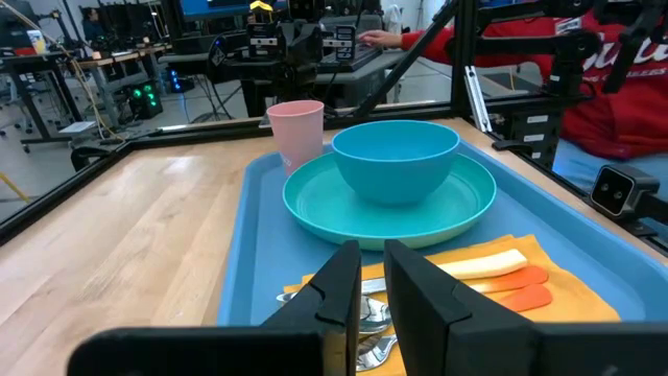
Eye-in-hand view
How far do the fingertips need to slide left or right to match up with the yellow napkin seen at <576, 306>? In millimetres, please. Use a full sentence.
The arm's lateral step to align the jaws with the yellow napkin seen at <576, 306> is 167mm to the right.

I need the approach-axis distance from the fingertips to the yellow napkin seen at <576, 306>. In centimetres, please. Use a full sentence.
Along the tool axis, the yellow napkin seen at <576, 306> sits beyond the tool tip by 10.8cm.

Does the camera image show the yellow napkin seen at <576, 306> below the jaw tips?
Yes.

